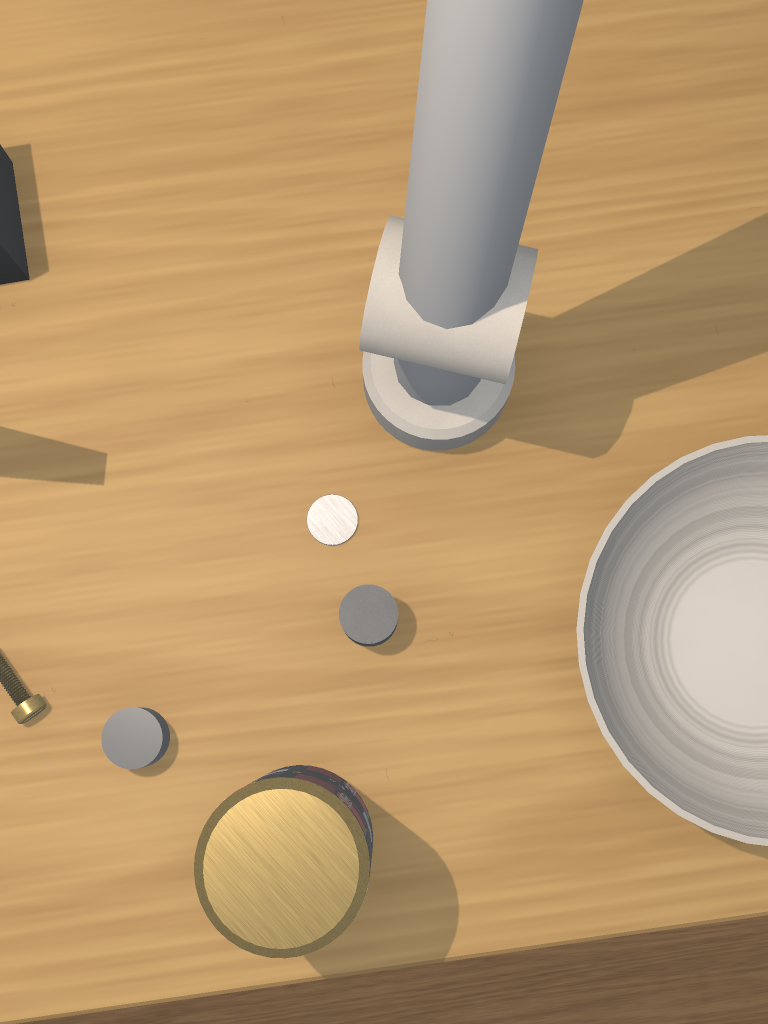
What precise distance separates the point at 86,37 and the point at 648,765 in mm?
445

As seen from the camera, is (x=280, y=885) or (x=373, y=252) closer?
(x=280, y=885)

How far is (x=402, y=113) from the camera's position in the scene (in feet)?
2.235

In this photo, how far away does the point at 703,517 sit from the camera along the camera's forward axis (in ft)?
2.086

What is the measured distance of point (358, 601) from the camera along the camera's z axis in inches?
24.34

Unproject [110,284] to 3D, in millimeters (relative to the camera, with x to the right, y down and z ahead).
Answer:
(-133, -111, 669)

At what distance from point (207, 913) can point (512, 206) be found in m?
0.279

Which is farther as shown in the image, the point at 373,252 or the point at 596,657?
the point at 373,252

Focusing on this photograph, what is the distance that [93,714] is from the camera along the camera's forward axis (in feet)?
2.099

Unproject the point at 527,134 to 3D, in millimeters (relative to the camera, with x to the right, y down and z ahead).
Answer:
(41, -109, 396)

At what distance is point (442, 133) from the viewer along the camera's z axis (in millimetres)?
399

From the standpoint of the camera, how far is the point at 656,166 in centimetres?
67.7

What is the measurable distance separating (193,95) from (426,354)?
0.245m

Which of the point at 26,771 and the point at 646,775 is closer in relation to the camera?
the point at 646,775

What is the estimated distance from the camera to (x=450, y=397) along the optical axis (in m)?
0.608

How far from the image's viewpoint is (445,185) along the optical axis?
421 mm

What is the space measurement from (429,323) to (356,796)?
21.9cm
